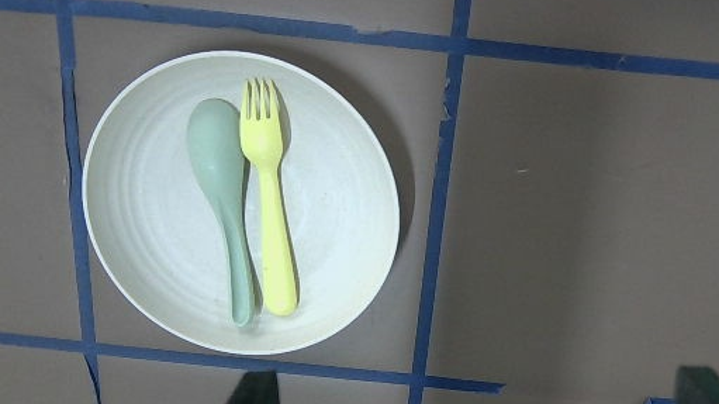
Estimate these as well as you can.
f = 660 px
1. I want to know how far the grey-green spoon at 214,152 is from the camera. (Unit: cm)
40.6
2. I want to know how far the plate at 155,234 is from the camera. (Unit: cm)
43.7
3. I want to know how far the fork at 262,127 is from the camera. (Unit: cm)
40.2
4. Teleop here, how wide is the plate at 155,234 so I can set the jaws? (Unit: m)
0.196
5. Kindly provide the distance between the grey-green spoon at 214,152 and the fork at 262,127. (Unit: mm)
34
